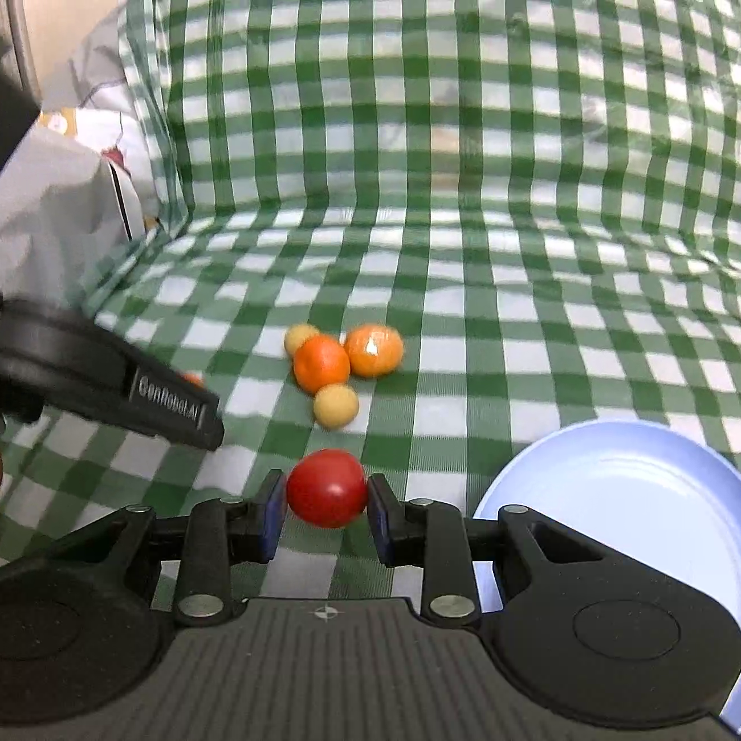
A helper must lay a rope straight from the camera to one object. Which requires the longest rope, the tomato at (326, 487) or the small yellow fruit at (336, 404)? the small yellow fruit
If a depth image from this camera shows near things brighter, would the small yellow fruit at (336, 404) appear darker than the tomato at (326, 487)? yes
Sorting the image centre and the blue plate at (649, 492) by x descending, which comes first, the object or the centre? the object
